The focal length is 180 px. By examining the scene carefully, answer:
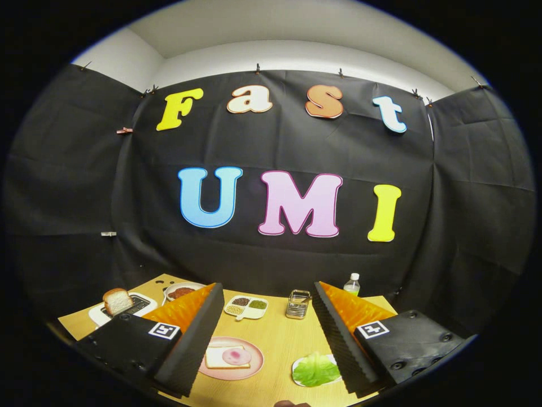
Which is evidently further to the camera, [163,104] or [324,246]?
[163,104]

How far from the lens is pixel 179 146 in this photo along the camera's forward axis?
2.853ft

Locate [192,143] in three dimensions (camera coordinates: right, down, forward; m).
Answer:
(-0.410, -0.360, 0.862)

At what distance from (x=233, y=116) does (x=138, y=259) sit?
3.584ft

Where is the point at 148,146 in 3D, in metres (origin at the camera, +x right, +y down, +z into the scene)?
(-0.736, -0.406, 0.893)

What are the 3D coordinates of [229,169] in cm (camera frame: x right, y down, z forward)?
(-19.3, -18.1, 83.7)

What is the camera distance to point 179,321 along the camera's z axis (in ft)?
0.25

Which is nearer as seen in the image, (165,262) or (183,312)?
(183,312)

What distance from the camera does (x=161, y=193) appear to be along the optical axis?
34.58 inches

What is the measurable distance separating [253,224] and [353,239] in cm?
47.1

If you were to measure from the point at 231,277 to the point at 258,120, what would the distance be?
2.946ft

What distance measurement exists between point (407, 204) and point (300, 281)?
701 millimetres

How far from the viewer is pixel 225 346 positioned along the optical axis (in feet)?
1.21

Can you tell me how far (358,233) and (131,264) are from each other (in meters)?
1.31

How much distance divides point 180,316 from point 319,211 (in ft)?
2.51

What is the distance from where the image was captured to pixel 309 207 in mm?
800

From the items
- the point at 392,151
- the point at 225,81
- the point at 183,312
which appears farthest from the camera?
the point at 225,81

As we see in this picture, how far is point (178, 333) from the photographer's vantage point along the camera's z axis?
0.06 meters

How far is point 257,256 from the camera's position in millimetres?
822

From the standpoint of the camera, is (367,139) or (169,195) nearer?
(367,139)

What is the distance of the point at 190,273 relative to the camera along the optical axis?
862mm

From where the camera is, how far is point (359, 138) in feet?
2.55

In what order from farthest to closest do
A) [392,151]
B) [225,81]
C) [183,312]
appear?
[225,81] → [392,151] → [183,312]
